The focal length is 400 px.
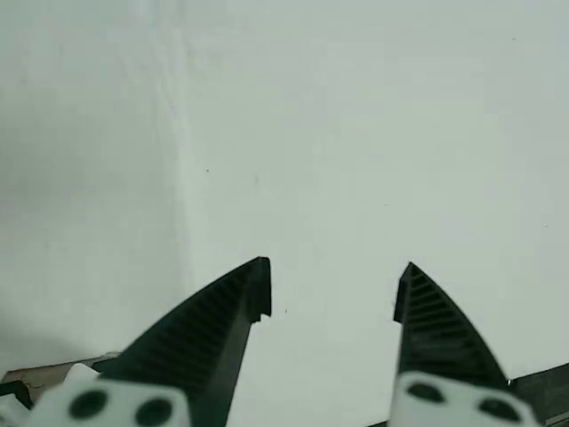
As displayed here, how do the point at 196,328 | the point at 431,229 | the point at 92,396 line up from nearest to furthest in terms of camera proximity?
the point at 92,396, the point at 196,328, the point at 431,229

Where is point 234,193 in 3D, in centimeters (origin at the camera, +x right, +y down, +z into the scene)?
(-4.0, -1.4, 26.9)

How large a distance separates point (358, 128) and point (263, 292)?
19.7cm

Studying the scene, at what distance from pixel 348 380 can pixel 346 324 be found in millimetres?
43

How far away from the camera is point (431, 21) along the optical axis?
307 millimetres

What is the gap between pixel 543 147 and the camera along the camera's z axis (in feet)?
1.13

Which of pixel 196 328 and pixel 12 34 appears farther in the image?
pixel 12 34

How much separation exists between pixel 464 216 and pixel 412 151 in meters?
0.07

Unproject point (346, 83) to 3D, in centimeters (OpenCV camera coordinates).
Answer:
(3.8, -9.4, 28.9)

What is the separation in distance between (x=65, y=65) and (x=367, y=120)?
199mm

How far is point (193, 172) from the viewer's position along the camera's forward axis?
26.0 centimetres

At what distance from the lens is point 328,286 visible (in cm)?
29.2

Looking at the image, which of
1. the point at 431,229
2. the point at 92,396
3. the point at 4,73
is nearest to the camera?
the point at 92,396

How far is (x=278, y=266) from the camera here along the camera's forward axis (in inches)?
11.05

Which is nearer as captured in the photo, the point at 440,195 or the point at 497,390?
the point at 497,390

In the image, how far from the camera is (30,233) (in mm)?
236

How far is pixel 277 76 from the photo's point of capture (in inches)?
10.80

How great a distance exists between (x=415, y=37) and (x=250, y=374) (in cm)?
27.4

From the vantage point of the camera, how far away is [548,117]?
344 mm

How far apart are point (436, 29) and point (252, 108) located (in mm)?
159

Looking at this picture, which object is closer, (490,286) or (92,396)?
(92,396)

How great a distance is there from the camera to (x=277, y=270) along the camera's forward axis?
0.921 feet

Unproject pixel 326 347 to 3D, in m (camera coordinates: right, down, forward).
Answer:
(0.025, 0.098, 0.294)
